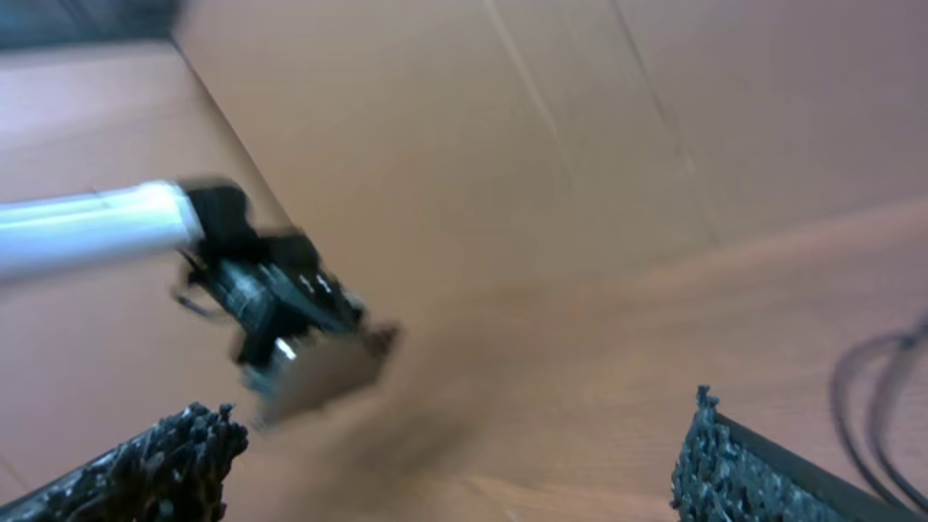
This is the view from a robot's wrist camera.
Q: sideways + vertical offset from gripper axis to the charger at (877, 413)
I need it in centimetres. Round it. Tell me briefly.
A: You'd move 27 cm to the right and 14 cm down.
